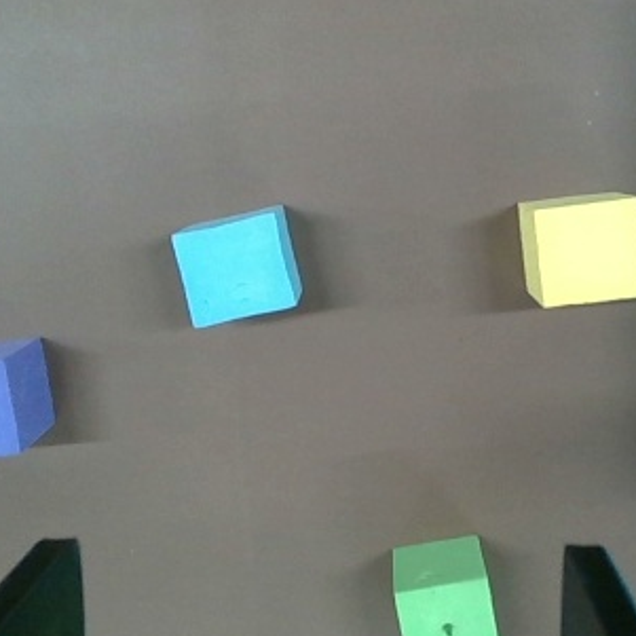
the blue block near (239, 271) z distance from camera	19 inches.
